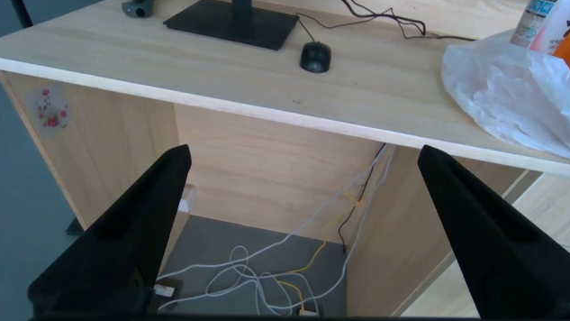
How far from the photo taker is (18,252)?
109.8 centimetres

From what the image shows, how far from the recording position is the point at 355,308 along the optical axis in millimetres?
1029

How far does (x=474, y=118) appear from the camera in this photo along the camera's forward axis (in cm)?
41.6

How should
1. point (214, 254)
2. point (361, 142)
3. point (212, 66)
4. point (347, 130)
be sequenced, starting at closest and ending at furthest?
1. point (347, 130)
2. point (212, 66)
3. point (361, 142)
4. point (214, 254)

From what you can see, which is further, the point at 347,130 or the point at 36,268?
the point at 36,268

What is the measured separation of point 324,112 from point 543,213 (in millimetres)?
367

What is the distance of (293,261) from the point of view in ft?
3.968

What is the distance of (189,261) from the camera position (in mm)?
1182

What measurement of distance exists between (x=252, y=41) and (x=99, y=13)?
29.5cm

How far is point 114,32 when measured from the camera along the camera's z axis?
1.628 ft

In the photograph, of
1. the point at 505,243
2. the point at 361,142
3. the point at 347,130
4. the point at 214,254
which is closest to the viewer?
the point at 505,243

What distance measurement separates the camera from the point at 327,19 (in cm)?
69.1

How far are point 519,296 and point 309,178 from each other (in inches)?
39.12

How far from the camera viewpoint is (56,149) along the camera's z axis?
1.763ft

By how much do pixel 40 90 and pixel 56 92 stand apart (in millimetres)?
27

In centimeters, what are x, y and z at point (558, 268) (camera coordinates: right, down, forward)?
(6.9, 2.7, 7.3)

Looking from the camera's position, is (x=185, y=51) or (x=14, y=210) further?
(x=14, y=210)

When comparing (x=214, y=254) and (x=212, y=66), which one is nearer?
(x=212, y=66)

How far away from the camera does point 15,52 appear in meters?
0.404

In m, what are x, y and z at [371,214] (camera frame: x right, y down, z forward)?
(0.304, 0.187, 1.017)

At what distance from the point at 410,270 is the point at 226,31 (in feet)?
2.161

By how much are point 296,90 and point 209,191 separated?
0.850 metres

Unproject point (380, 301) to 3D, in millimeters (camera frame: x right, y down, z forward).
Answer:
(275, 402, 830)
